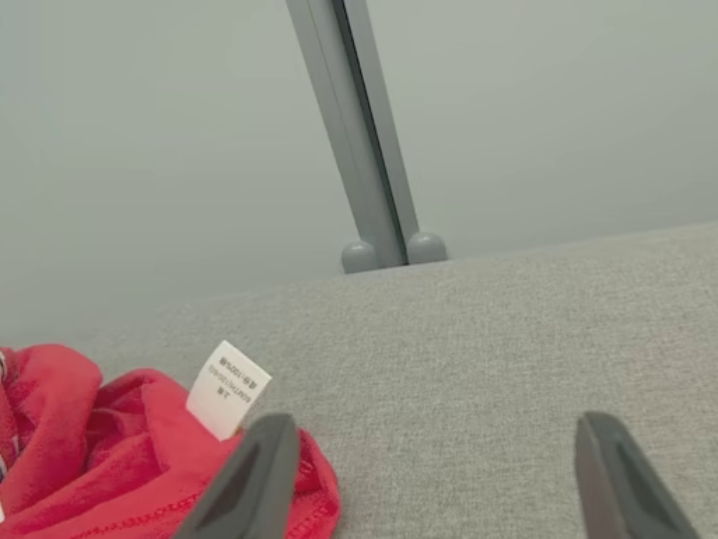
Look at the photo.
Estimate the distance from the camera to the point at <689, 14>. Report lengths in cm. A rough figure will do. roughly 58 centimetres
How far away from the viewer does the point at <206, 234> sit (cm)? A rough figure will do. roughly 78 centimetres
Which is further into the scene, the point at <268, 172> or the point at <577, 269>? the point at <268, 172>
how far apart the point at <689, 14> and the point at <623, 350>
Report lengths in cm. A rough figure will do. roughly 43 centimetres
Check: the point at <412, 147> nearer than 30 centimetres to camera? no
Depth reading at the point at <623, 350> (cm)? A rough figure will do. roughly 26 centimetres
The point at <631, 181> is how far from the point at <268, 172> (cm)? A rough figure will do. roughly 36 centimetres
